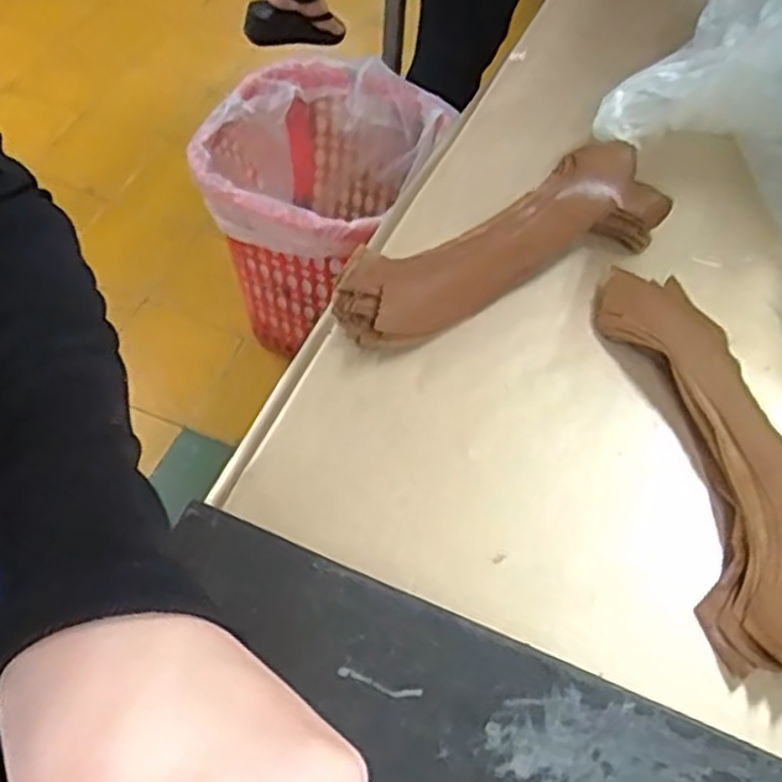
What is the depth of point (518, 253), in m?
0.46
